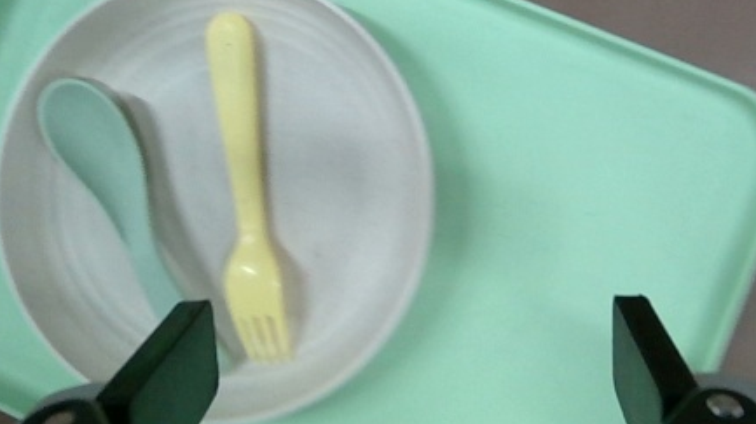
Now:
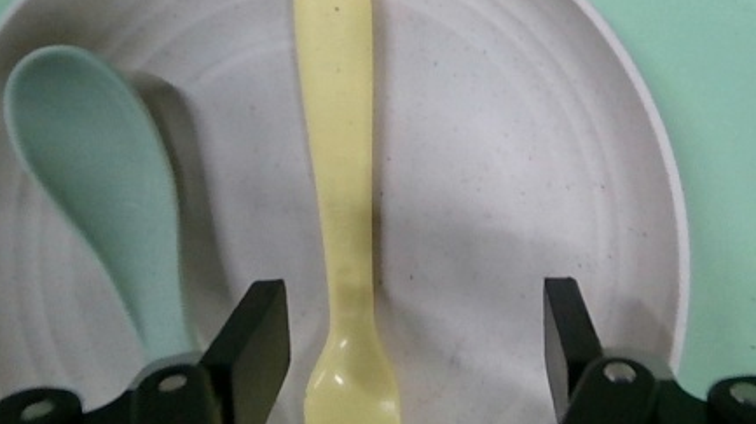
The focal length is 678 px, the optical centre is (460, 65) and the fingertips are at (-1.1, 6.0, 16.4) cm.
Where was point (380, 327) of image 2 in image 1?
[269, 236]
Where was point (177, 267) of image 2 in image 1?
[146, 208]
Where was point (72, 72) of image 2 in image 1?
[77, 94]
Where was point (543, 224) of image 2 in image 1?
[363, 166]
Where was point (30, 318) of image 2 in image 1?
[63, 241]
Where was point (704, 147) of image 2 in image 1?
[463, 113]
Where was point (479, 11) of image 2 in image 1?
[317, 39]
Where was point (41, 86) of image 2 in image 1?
[59, 103]
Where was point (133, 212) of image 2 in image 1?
[119, 175]
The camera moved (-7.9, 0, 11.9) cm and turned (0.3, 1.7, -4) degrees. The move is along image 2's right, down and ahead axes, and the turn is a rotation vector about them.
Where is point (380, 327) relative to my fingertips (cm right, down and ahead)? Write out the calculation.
Match in image 1: (269, 236)
Lens distortion: small
With the camera's turn undone = (269, 236) rotated by (-0.3, -1.7, 4) degrees = (235, 227)
Parallax in x = 235 − 380 = -145 px
Pixels from centre = 235 − 460 = -225 px
Depth = (focal length × move right − pixels from centre × move ahead) / parallax = (678 × (-7.9) − (-225) × 11.9) / (-145) = (-5356.2 − (-2677.5)) / (-145) = -2678.7 / (-145) = 18.5 cm
Right of the camera = (x − centre x) × depth / focal length = (380 − 460) × 18.5 / 678 = -2.2 cm
Down from the camera = (y − centre y) × depth / focal length = (327 − 65) × 18.5 / 678 = 7.1 cm
From the fingertips = (right, down, depth) − fingertips = (-2.2, 7.1, 18.5) − (-1.1, 6.0, 16.4) = (-1.1, 1.1, 2.1) cm
Is that point where the fingertips would close? no
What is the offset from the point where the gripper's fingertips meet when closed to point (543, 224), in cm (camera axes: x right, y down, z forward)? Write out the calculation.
Match in image 1: (363, 166)
Lens distortion: small
With the camera's turn undone = (363, 166) rotated by (-0.3, -1.7, 4) degrees = (335, 162)
Parallax in x = 335 − 543 = -208 px
Pixels from centre = 335 − 460 = -125 px
Depth = (focal length × move right − pixels from centre × move ahead) / parallax = (678 × (-7.9) − (-125) × 11.9) / (-208) = (-5356.2 − (-1487.5)) / (-208) = -3868.7 / (-208) = 18.6 cm
Right of the camera = (x − centre x) × depth / focal length = (543 − 460) × 18.6 / 678 = 2.3 cm
Down from the camera = (y − centre y) × depth / focal length = (224 − 65) × 18.6 / 678 = 4.4 cm
From the fingertips = (right, down, depth) − fingertips = (2.3, 4.4, 18.6) − (-1.1, 6.0, 16.4) = (3.4, -1.6, 2.2) cm
Is that point where the fingertips would close? no
